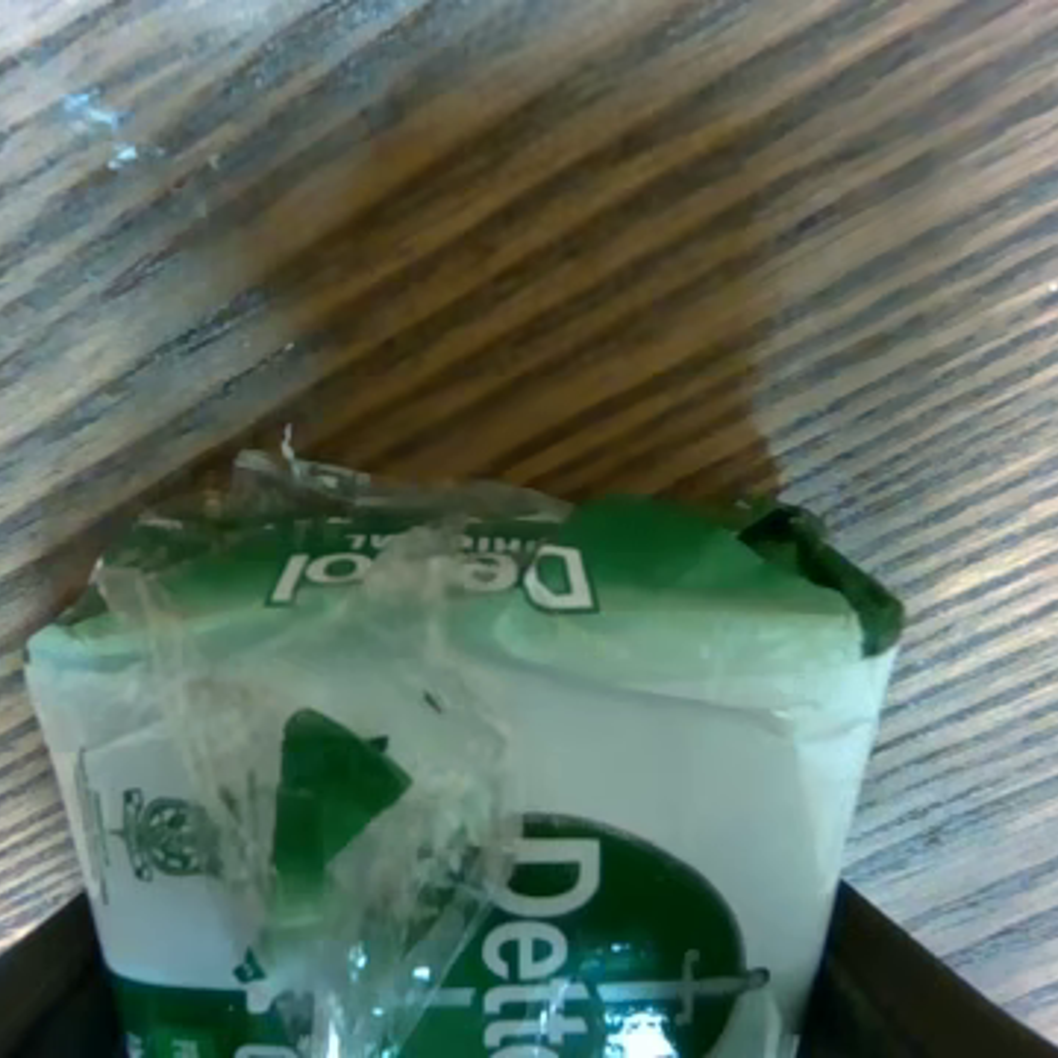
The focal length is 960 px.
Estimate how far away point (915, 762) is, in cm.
9.1
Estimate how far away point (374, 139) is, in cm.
6.9
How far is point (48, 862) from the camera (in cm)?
9.6
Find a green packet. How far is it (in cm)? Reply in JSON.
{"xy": [459, 718], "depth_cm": 6.1}
